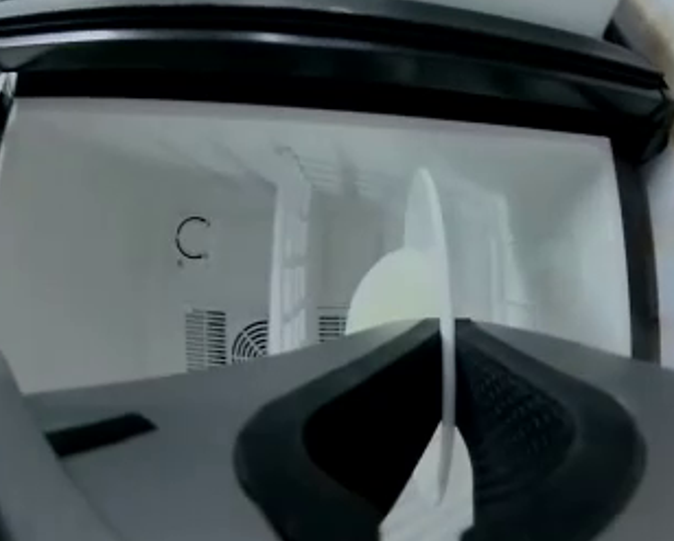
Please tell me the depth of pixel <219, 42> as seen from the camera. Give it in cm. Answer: Around 13.1 cm.
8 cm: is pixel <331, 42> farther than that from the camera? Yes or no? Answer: Yes.
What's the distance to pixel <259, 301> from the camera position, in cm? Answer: Around 37.9 cm.
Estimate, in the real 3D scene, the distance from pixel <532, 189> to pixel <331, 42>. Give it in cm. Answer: Around 21.0 cm.
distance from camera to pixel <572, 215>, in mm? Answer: Around 209 mm.
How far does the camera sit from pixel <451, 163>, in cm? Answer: Around 20.7 cm.
